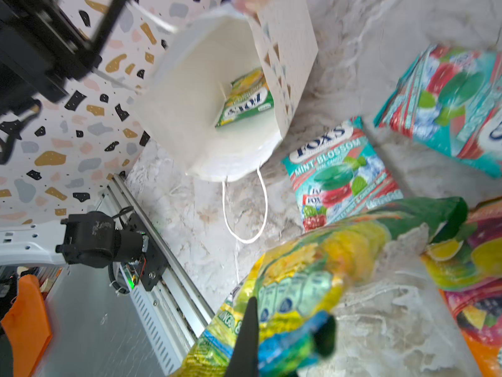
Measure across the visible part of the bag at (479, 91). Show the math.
Real span ≈ 12.2 cm
Edge pixels: (452, 157), (496, 52)
Span in the image = √((496 - 452)² + (157 - 52)²) = 114 px
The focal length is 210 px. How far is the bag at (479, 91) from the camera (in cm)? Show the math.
Distance = focal length · real span / span in the image = 210 · 12.2 / 114 = 22.5 cm
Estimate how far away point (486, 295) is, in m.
0.187
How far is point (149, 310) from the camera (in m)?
0.422
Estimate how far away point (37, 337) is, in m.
0.589
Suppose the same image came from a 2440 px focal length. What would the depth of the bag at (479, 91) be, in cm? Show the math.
Distance = focal length · real span / span in the image = 2440 · 12.2 / 114 = 261.1 cm
